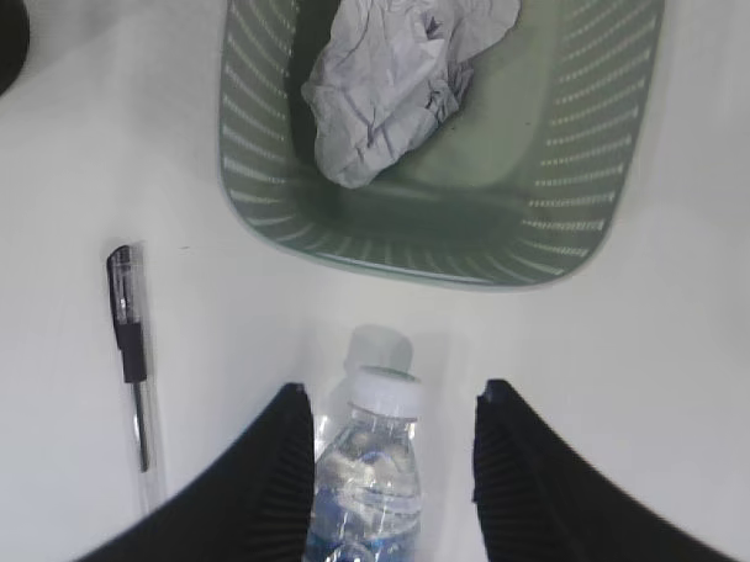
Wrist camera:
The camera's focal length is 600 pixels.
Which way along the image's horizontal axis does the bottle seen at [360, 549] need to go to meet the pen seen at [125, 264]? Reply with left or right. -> Left.
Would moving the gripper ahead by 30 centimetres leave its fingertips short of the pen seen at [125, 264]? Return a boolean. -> False
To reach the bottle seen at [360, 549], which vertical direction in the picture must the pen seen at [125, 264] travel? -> Down.
